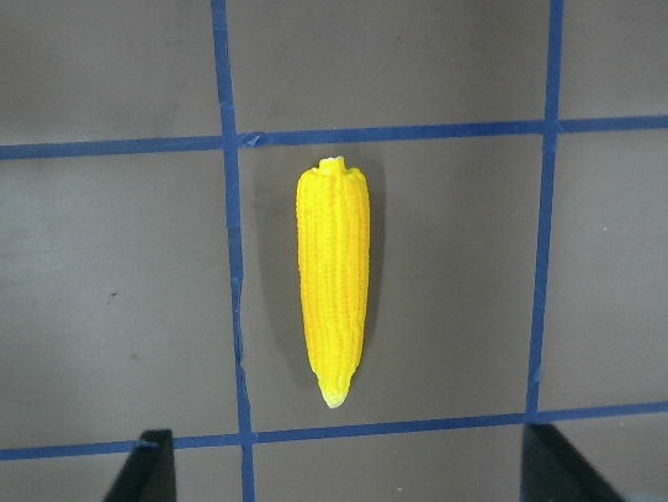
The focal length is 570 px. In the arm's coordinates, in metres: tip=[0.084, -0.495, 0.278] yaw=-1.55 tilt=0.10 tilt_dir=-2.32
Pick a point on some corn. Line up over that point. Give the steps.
Corn: at (333, 212)
Going straight down, the gripper lands at: (296, 255)
Gap right in the image ≈ 0.024 m
Gap up in the image ≈ 0.034 m
Image right, in the arm's axes = (cos(yaw), sin(yaw)) = (cos(-1.55), sin(-1.55)) = (0.021, -1.000)
Image up, in the arm's axes = (-sin(yaw), cos(yaw)) = (1.000, 0.021)
Move = gap right × image right + gap up × image up = 0.024 × (0.021, -1.000) + 0.034 × (1.000, 0.021) = (0.035, -0.023) m
New position = tip + move = (0.084, -0.495) + (0.035, -0.023) = (0.119, -0.518) m
Distance to move = √(0.035² + (-0.023)²) = 0.042 m
Lined up already (within 0.02 m)? 0.042 ≥ 0.02, so no
